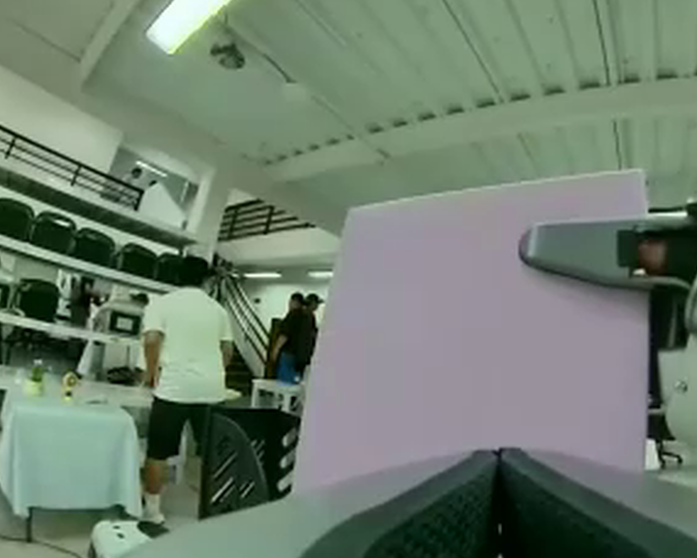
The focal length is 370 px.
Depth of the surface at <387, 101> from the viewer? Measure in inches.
99.5

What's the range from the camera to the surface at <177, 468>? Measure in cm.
271.9

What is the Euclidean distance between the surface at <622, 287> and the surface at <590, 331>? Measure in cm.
3.0

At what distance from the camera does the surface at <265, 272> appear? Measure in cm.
625.4

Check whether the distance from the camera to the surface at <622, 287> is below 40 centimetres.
yep

